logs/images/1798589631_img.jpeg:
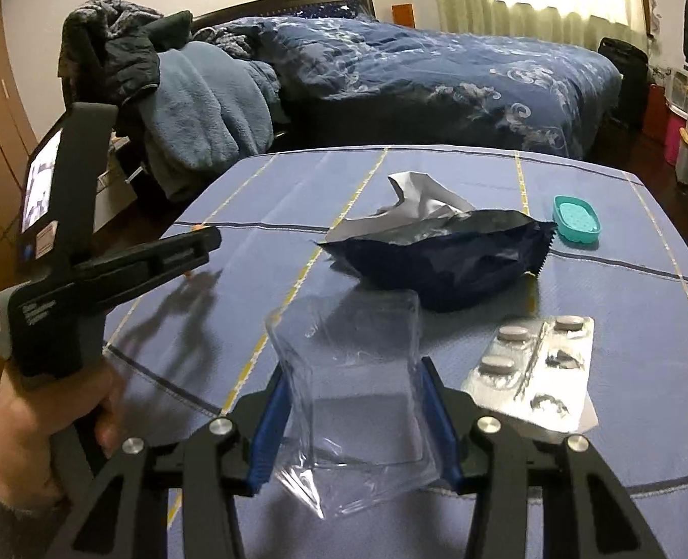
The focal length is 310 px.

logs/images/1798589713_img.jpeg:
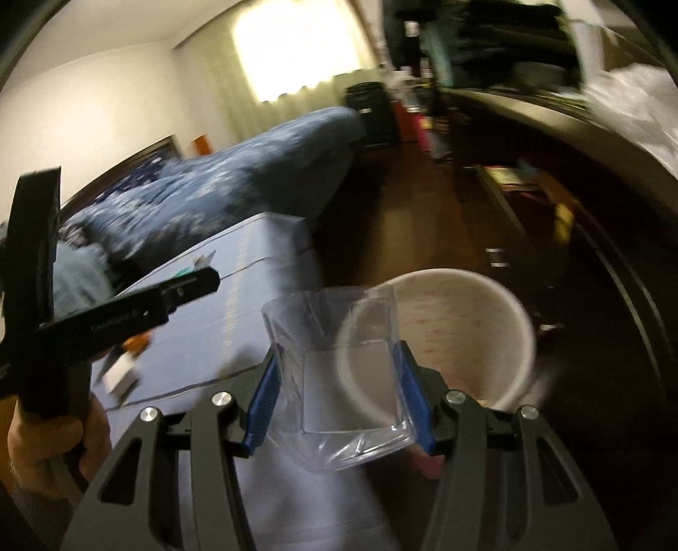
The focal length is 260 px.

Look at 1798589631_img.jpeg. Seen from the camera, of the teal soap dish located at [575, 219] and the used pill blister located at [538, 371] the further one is the teal soap dish.
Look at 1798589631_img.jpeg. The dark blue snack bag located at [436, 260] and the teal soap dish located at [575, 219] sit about 6.0 inches from each other.
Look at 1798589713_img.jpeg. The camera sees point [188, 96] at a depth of 92.8 inches.
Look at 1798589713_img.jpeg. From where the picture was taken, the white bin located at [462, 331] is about 14.8 inches away.
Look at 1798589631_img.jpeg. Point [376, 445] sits 5.1 inches from the camera.
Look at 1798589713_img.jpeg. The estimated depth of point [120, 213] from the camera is 27.2 inches.
